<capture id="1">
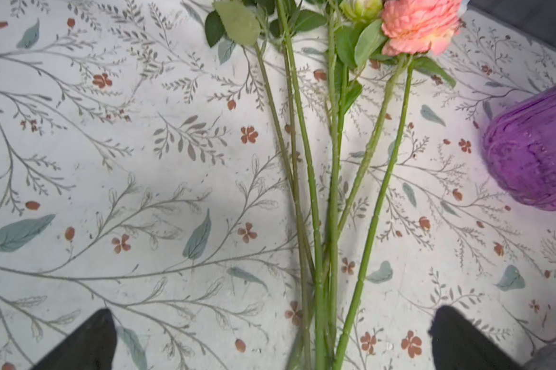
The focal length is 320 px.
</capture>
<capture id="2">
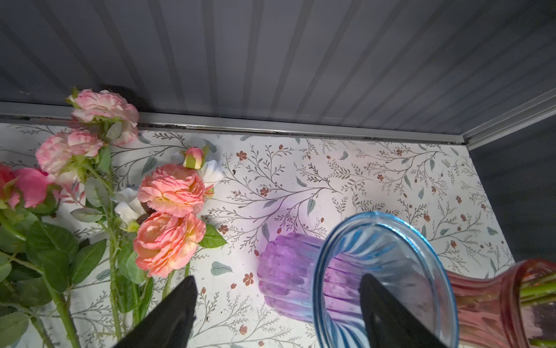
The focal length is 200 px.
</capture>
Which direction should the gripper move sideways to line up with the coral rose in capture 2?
Left
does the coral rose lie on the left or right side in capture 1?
Right
